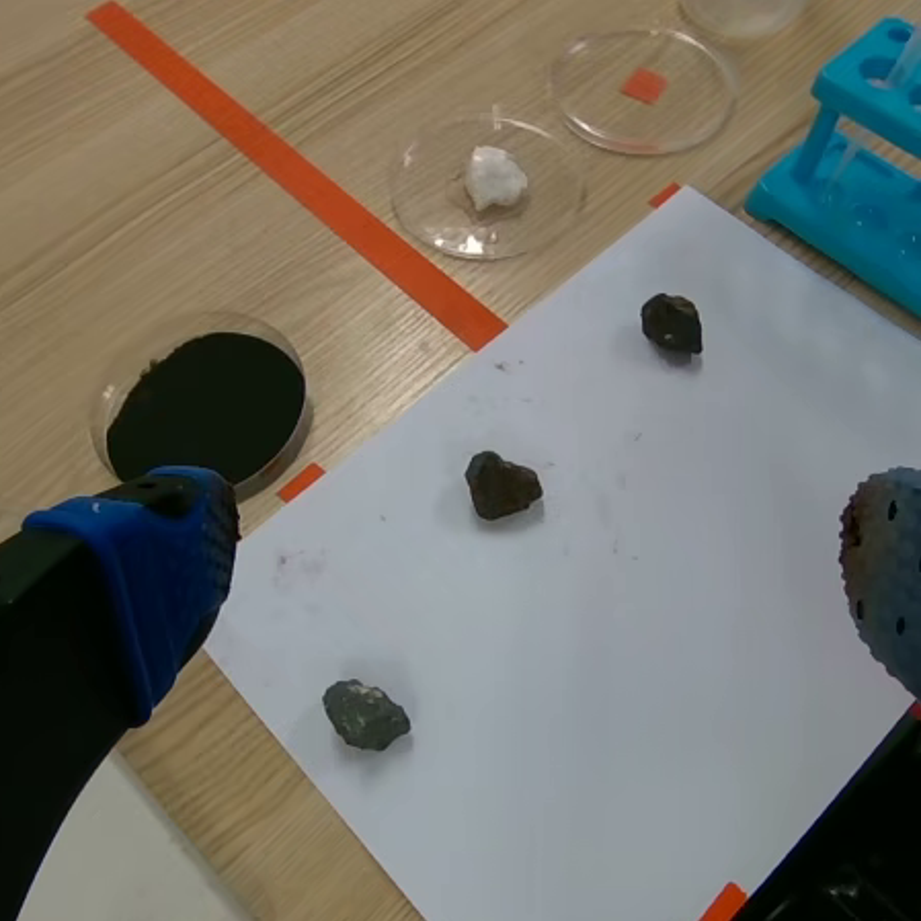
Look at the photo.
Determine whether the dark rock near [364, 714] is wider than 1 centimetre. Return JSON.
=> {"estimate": true}
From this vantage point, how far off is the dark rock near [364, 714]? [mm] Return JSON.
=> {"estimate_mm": 260}
